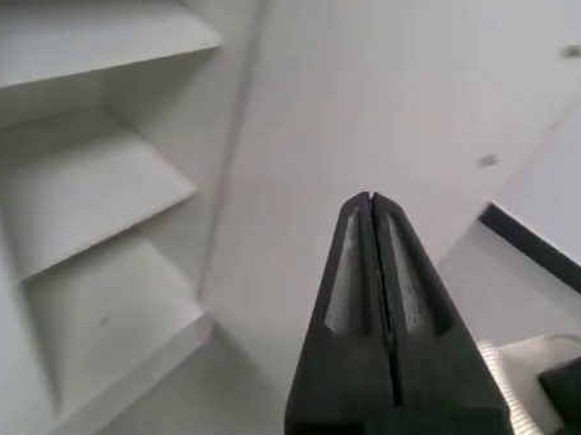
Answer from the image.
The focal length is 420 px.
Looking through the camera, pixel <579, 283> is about 124 cm away.
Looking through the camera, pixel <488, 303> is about 116 cm away.
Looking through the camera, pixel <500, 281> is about 121 cm away.
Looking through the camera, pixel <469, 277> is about 117 cm away.
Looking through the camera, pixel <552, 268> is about 126 cm away.
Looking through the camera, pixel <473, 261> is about 120 cm away.
